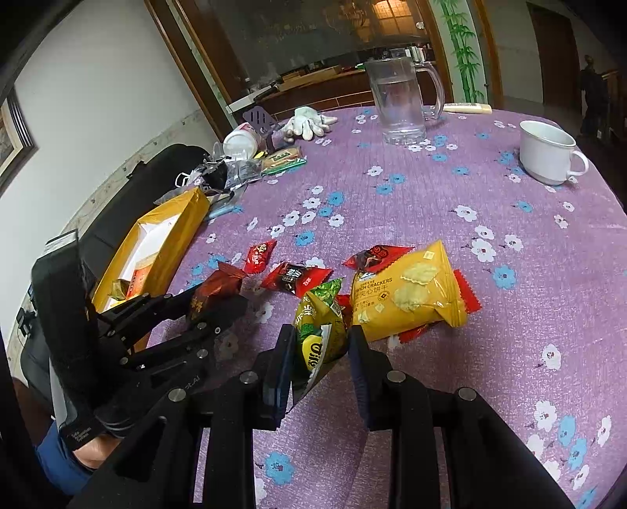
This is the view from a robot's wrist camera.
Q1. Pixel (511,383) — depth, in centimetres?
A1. 10.5

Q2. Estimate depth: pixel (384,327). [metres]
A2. 0.142

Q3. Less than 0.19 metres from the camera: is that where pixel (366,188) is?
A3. No.

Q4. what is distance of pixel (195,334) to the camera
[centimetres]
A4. 13.8

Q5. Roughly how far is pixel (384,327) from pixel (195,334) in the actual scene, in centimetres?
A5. 12.1

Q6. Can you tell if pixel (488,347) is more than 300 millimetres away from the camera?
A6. No.

